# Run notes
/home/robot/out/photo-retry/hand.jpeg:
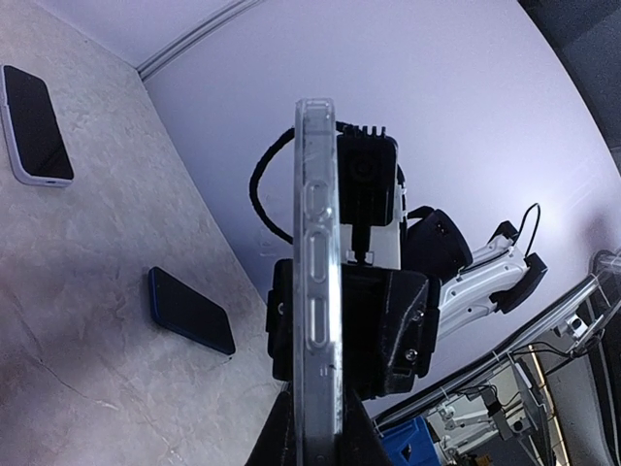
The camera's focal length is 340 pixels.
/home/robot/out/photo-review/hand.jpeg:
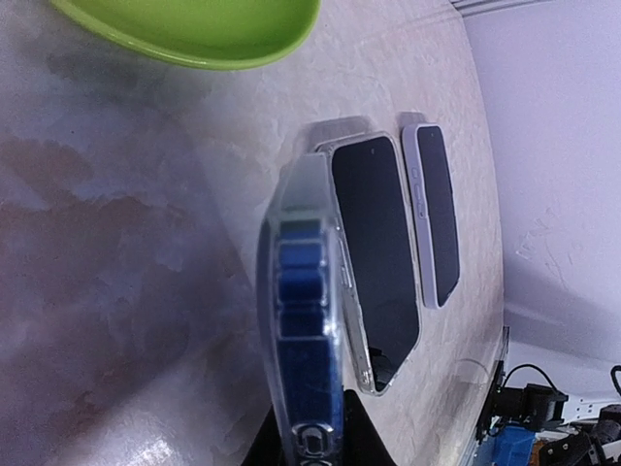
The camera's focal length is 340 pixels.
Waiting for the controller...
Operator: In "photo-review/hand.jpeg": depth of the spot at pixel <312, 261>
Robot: Close to 5.5 centimeters.
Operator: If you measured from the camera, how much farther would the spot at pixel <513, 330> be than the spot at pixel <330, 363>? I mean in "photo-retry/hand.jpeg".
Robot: By about 62.2 centimeters.
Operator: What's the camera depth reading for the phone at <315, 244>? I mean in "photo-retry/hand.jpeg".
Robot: I'd estimate 7.4 centimeters.
